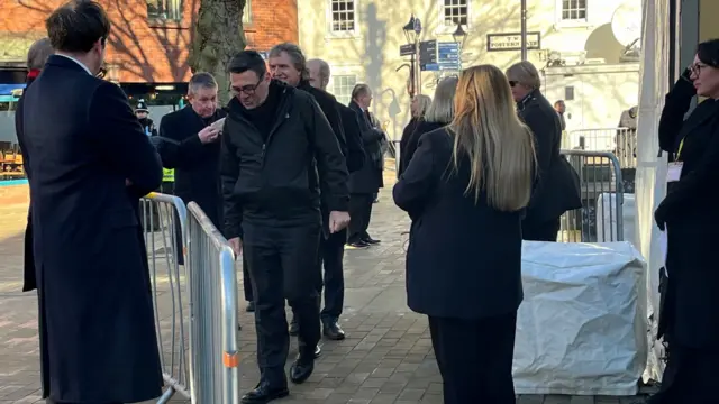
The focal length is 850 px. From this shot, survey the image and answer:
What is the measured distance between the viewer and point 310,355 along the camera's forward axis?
561cm

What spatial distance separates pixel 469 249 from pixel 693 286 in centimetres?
122

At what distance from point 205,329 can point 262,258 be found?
106cm

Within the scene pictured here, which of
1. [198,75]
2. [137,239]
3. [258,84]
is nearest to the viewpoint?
[137,239]

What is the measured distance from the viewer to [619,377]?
5035 mm

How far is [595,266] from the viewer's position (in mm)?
5000

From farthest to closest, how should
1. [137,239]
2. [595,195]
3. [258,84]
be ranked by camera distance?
1. [595,195]
2. [258,84]
3. [137,239]

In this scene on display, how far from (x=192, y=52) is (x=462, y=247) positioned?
6000 mm

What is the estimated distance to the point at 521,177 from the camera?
12.6 feet

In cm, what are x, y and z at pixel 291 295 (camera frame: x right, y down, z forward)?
(-42, 58, 523)

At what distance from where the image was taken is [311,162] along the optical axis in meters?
5.32

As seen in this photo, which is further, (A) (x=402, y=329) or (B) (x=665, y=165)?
(A) (x=402, y=329)

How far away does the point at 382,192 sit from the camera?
62.0 feet

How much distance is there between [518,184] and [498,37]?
76.7 feet

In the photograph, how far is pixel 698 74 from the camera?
14.0 ft

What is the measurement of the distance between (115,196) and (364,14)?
29.5 m

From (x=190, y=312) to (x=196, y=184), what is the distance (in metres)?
2.19

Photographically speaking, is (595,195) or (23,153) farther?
(595,195)

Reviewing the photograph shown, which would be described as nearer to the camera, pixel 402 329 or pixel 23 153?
pixel 23 153

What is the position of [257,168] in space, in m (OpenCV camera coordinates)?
(-0.61, -0.20, 5.13)

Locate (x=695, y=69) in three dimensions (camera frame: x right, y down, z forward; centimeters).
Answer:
(171, -68, 430)

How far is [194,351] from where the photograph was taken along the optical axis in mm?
4496

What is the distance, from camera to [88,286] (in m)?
3.46
